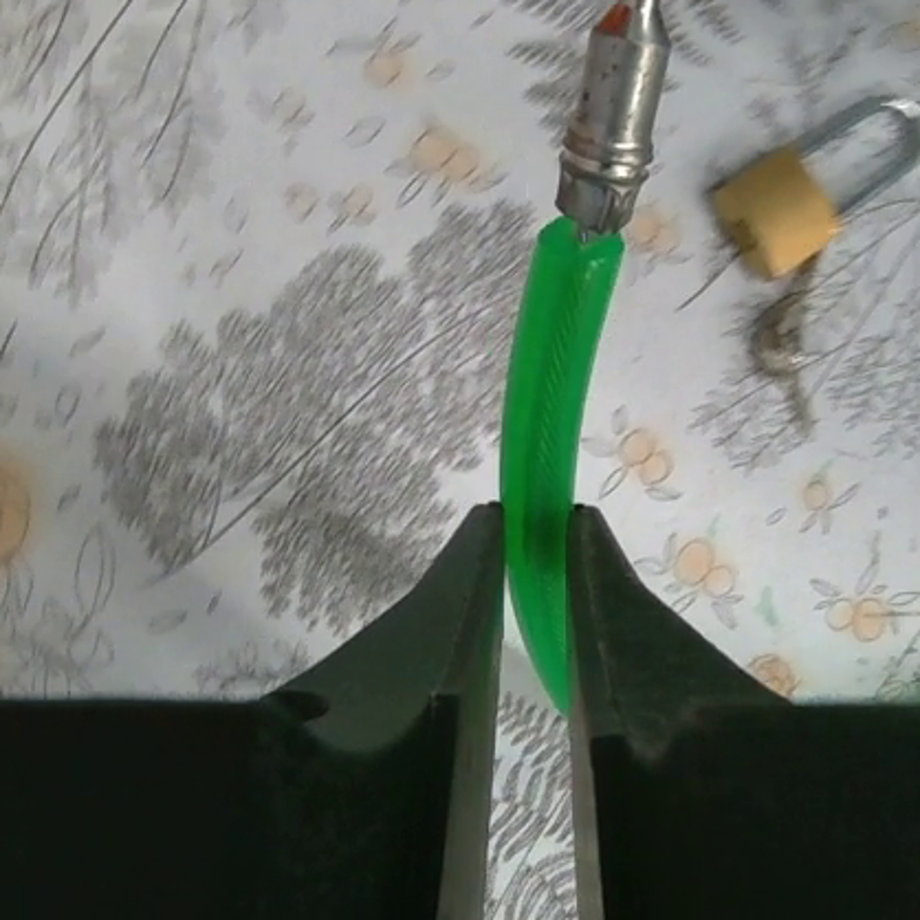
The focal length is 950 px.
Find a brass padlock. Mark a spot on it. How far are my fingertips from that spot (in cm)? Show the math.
Where the fingertips would meet: pixel (536, 521), depth: about 14.9 cm
Brass padlock: pixel (775, 210), depth: about 25.7 cm
Forward = object depth - fingertip depth = 25.7 - 14.9 = 10.8 cm
Right of the fingertips: about 6.3 cm
Down from the fingertips: about -7.1 cm
Straight-line distance = sqrt(forward^2 + right^2 + down^2) = sqrt(10.8^2 + 6.3^2 + (-7.1)^2) = 14.4 cm
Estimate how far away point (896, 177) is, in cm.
28.4
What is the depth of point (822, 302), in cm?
27.7
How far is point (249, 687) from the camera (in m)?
0.233
